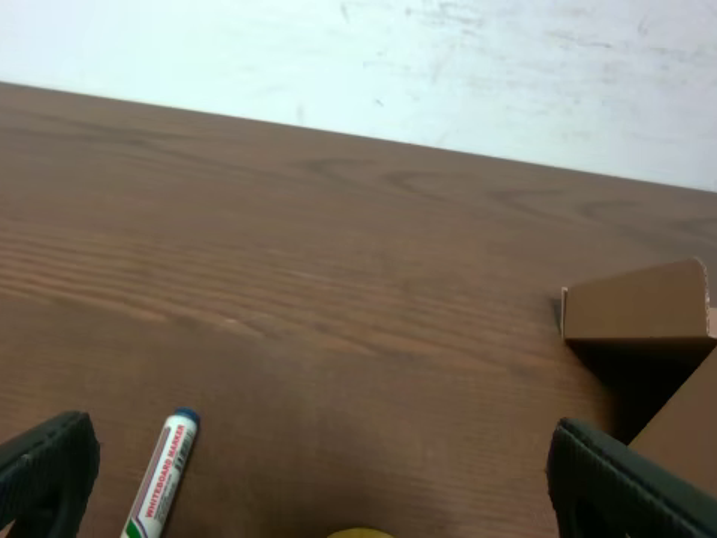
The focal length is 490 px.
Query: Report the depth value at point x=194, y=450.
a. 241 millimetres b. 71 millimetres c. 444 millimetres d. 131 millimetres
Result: a.
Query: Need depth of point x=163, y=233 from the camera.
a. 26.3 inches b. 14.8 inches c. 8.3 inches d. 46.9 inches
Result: b.
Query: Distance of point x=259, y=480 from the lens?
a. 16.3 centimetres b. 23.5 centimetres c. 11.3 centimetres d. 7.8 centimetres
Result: b.
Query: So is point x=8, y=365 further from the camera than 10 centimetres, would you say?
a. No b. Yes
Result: b.
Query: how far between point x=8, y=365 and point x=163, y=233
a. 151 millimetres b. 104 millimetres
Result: a.
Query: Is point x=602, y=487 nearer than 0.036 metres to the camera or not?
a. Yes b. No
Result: b.
